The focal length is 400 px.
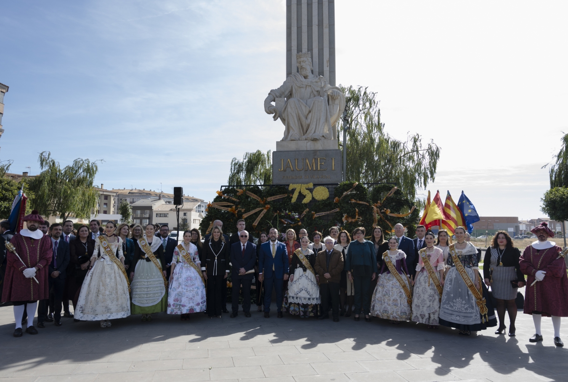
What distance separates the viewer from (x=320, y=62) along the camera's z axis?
46.9 ft

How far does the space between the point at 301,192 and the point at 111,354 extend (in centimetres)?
657

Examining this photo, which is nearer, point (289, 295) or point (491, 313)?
point (491, 313)

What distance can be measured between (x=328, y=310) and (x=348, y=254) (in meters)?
1.11

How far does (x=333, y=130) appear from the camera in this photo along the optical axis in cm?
1279

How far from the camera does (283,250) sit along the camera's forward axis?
782 cm

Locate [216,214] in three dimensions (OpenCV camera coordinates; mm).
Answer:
(-1716, 593, 10250)

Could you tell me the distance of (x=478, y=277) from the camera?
247 inches

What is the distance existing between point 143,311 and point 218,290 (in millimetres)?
1355

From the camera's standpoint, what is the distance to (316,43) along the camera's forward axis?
563 inches

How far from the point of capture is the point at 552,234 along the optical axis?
6027 mm

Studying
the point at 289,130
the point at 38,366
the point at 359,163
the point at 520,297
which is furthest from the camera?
the point at 359,163

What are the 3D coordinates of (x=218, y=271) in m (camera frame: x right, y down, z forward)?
(-1.20, 1.48, 7.47)

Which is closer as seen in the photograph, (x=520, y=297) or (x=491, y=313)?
(x=491, y=313)

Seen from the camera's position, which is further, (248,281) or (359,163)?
(359,163)

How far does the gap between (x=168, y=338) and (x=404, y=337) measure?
3.50m

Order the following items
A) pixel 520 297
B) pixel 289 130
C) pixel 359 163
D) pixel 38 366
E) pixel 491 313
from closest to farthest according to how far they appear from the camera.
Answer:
pixel 38 366
pixel 491 313
pixel 520 297
pixel 289 130
pixel 359 163

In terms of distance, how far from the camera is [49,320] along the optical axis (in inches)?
280

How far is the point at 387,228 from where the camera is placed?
970cm

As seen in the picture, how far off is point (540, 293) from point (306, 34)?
1142cm

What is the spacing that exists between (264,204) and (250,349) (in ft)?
17.3

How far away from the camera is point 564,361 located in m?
4.89

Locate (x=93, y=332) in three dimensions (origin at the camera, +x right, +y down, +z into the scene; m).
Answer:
(-2.96, 2.20, 6.28)
